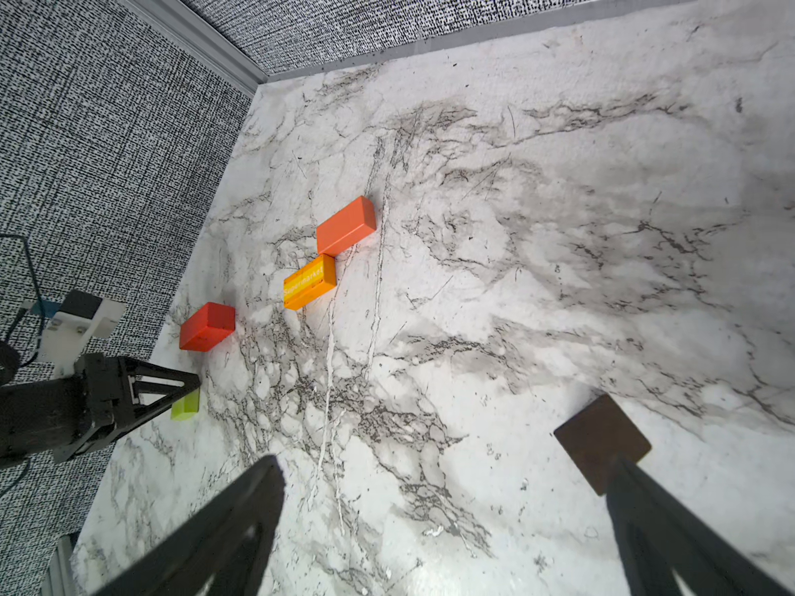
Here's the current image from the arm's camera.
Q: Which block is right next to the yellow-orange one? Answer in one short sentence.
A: The orange-red block is right next to the yellow-orange one.
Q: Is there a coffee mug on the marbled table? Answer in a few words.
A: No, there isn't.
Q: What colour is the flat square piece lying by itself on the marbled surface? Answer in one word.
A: Brown
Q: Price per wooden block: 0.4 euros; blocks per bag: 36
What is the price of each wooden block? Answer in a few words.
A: 0.4 euros
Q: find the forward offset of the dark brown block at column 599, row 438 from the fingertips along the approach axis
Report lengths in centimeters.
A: Close to 4.7 centimeters.
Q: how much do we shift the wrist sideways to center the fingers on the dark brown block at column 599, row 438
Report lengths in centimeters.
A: 7.3 centimeters to the right, approximately.
